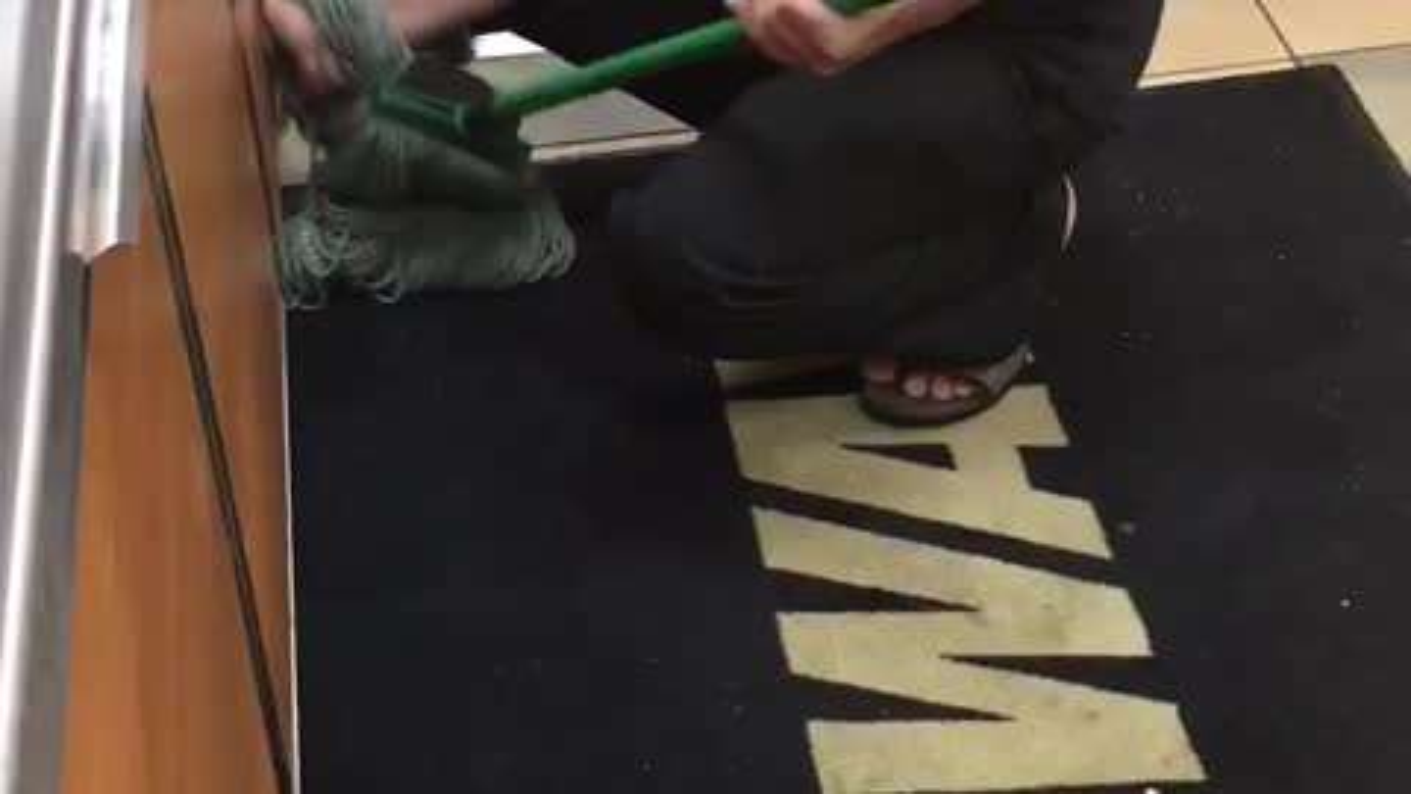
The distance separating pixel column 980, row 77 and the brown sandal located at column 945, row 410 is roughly 0.8 ft.
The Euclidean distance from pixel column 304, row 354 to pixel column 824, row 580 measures 1.5 ft.
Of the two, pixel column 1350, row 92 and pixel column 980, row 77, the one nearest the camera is pixel column 980, row 77.
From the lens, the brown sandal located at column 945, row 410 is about 9.2 ft away.
